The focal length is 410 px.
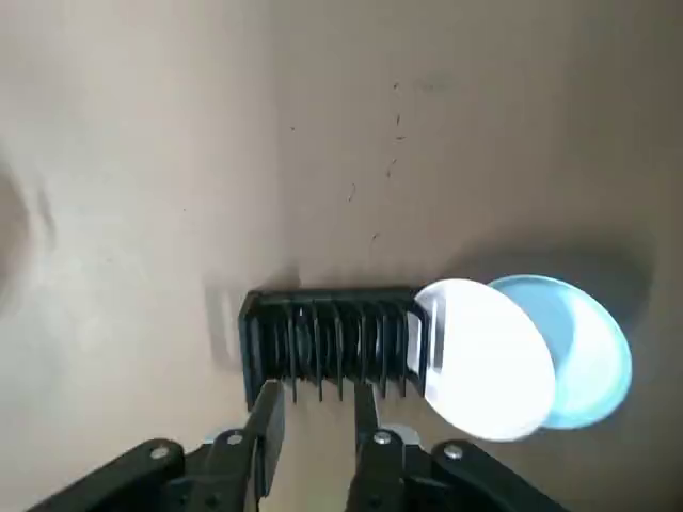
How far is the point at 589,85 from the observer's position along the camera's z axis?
0.462 meters

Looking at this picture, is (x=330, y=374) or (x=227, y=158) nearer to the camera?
(x=227, y=158)

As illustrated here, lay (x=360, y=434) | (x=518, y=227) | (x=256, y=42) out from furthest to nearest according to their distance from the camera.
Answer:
(x=518, y=227), (x=256, y=42), (x=360, y=434)

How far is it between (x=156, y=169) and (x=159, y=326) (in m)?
0.194

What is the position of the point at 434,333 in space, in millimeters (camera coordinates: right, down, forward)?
(111, 91, 500)

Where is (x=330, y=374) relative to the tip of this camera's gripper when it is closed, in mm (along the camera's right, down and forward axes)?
(-7, 91, 356)

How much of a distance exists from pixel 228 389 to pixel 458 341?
0.993 feet

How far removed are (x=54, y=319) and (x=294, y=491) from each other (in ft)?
1.301

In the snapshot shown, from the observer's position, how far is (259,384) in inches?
19.20

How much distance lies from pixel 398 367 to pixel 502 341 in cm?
12.6

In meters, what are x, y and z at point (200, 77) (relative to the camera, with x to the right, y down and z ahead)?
(-0.153, -0.194, 0.440)

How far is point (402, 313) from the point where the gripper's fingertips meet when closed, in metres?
0.338

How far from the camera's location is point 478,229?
0.503 m

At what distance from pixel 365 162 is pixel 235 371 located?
0.313 meters

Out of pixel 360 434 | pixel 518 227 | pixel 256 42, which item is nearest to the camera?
pixel 360 434

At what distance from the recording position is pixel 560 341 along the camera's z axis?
1.580ft

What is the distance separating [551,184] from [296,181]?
30.3cm

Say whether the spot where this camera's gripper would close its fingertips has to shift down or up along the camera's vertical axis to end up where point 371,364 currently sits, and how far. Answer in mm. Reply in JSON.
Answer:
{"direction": "down", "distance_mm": 76}

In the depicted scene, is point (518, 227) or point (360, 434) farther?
point (518, 227)

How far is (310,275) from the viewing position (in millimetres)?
508

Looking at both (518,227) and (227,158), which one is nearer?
(227,158)

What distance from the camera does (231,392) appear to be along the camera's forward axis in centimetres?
54.5

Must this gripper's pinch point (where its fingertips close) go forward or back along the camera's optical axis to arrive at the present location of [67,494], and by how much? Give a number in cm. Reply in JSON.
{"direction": "back", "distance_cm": 6.8}

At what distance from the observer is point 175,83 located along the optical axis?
1.445 ft

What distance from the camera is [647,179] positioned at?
1.624 ft

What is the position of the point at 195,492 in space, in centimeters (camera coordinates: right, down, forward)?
(-2.9, 4.6, 8.0)

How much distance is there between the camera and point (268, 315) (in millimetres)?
485
